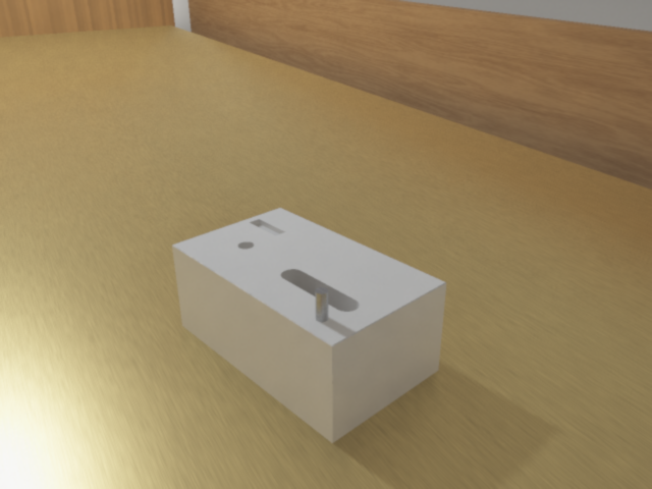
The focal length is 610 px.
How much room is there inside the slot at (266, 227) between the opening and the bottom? 0.4 cm.
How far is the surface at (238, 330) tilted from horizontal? 90°.
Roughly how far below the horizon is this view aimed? 26°.
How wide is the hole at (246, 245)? 1.0 cm.
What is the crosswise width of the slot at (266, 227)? 0.9 cm.
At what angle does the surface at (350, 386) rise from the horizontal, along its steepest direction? 90°.
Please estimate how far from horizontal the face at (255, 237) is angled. 2°.
